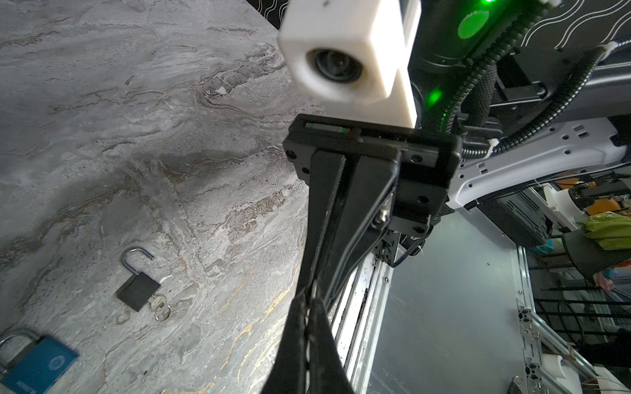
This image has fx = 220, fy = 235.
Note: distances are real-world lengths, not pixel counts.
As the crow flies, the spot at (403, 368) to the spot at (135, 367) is 392 millimeters.
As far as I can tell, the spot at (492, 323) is 522 millimeters from the camera.
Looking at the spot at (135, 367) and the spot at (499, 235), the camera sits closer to the spot at (135, 367).
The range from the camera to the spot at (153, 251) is 288 millimeters.
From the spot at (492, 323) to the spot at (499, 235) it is 291 millimeters.
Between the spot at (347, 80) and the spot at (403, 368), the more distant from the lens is the spot at (403, 368).
